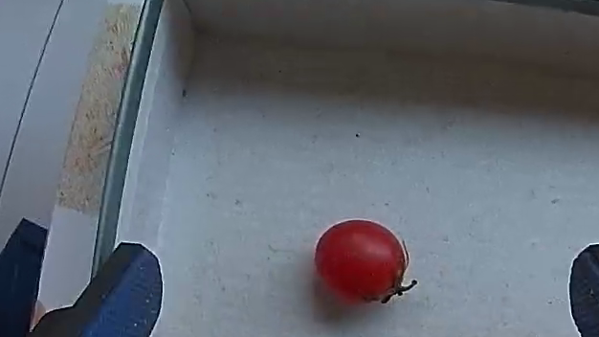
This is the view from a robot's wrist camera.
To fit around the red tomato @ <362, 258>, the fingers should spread 2.1 cm.
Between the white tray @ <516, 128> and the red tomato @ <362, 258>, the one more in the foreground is the red tomato.
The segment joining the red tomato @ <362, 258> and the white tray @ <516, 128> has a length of 5.6 cm.
